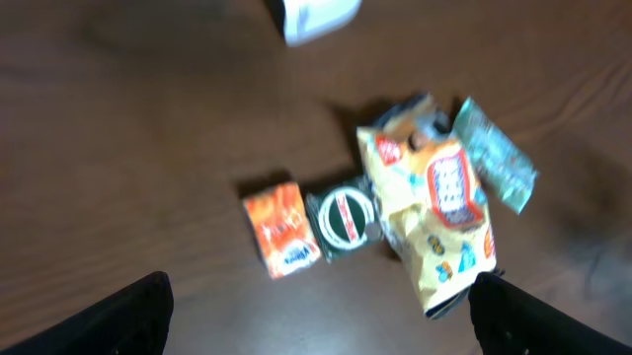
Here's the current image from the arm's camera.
If the pale green packet at pixel x=504, y=166 and the orange packet at pixel x=275, y=208 traded places in a tray, with the orange packet at pixel x=275, y=208 moving to where the pale green packet at pixel x=504, y=166 is, which way in the image would the orange packet at pixel x=275, y=208 move, left or right? Right.
Going to the pale green packet at pixel x=504, y=166 after the orange packet at pixel x=275, y=208, would the gripper head right or left? Right.
